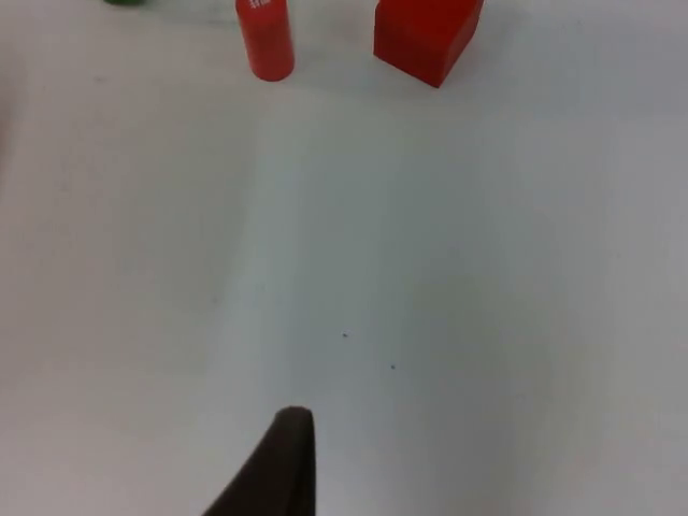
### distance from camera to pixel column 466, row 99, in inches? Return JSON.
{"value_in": 16.5}

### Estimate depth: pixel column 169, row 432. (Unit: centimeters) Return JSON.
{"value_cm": 36.5}

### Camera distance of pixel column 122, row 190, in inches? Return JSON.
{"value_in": 16.1}

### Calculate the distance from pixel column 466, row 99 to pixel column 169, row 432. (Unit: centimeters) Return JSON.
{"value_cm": 27.1}

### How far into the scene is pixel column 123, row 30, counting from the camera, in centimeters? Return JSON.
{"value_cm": 44.1}

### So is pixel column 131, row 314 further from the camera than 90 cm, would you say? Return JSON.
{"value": false}

